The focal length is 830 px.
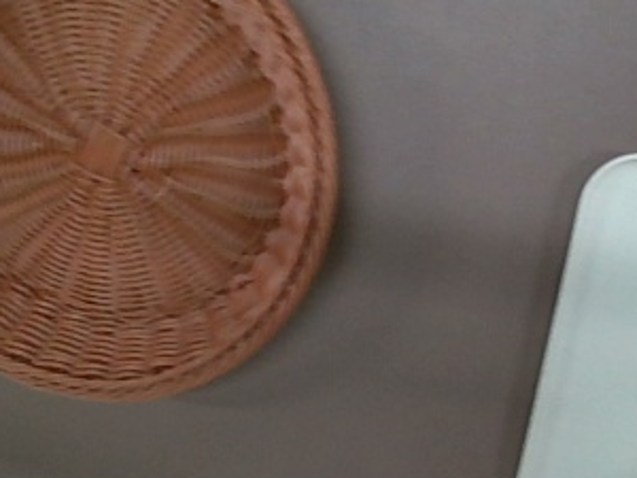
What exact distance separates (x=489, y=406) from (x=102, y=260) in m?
0.268

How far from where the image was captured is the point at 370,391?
1.787ft

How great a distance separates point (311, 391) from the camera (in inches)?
21.71

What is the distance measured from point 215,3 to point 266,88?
0.054m

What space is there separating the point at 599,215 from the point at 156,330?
28.9 centimetres

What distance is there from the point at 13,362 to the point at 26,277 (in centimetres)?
5.9

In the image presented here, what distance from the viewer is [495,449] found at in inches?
21.21

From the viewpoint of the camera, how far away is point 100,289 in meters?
0.546

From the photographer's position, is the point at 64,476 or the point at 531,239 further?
the point at 64,476

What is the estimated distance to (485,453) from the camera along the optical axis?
541 millimetres

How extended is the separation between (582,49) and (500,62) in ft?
0.160

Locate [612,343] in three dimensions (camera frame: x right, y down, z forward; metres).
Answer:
(0.189, 0.066, 0.510)

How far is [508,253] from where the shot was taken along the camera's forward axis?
0.511 meters

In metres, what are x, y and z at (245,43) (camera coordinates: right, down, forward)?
(-0.041, -0.112, 0.497)

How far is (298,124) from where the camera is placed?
1.573 feet

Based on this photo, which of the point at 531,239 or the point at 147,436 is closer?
the point at 531,239

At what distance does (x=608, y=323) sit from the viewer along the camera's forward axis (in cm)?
50.8

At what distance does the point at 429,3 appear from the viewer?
0.490 m

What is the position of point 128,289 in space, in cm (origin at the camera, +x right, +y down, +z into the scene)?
(-12.1, 3.4, 54.3)

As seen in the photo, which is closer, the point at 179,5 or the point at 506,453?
the point at 179,5

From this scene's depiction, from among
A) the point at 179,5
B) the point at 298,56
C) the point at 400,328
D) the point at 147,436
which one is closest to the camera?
the point at 298,56

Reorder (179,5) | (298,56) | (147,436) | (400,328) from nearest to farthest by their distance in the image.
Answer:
(298,56) → (179,5) → (400,328) → (147,436)

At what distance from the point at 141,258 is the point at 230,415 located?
123 mm
